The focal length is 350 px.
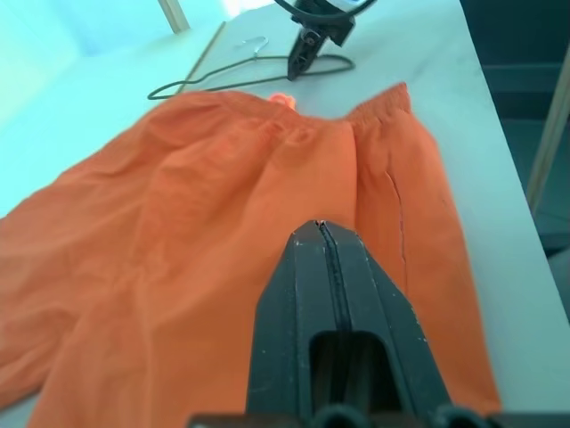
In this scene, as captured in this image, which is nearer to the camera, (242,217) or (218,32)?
(242,217)

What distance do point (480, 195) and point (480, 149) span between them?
0.05 metres

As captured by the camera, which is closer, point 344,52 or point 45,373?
point 45,373

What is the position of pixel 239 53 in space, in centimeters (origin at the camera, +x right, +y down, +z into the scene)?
(-7.5, -25.9, 55.8)

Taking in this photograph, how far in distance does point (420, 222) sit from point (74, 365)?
239mm

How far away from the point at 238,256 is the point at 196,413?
0.09 m

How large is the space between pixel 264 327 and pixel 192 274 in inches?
7.55

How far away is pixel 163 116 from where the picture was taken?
0.37m

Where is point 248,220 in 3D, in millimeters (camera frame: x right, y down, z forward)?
(-27, 4, 255)

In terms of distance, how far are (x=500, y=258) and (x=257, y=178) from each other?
19.0 centimetres

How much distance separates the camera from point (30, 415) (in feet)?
0.75

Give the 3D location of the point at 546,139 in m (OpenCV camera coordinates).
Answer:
(0.565, -0.163, 0.751)

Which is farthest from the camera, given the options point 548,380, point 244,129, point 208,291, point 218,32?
point 218,32

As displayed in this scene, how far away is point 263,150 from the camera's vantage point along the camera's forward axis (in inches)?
12.37

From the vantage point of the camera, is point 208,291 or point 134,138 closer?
point 208,291

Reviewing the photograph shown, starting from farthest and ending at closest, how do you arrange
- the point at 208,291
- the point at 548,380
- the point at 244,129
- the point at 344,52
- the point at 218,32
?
the point at 218,32, the point at 344,52, the point at 244,129, the point at 208,291, the point at 548,380

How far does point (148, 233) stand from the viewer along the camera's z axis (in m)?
0.30

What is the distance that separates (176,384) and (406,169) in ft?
0.64

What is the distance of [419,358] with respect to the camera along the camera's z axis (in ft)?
0.19

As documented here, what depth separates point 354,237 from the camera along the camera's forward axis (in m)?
0.08

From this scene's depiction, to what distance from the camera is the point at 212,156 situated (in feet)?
1.04

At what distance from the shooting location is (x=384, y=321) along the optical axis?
6.2cm

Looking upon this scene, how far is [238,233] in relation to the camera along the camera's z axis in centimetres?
25.1
